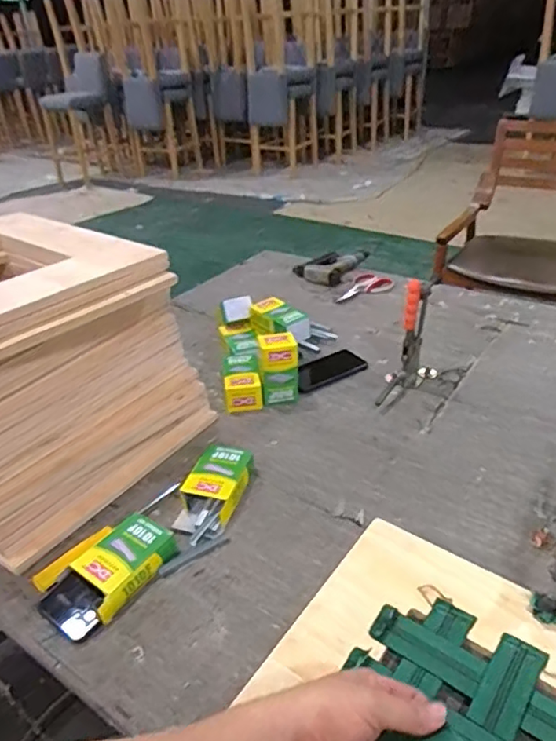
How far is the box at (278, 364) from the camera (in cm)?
104.3
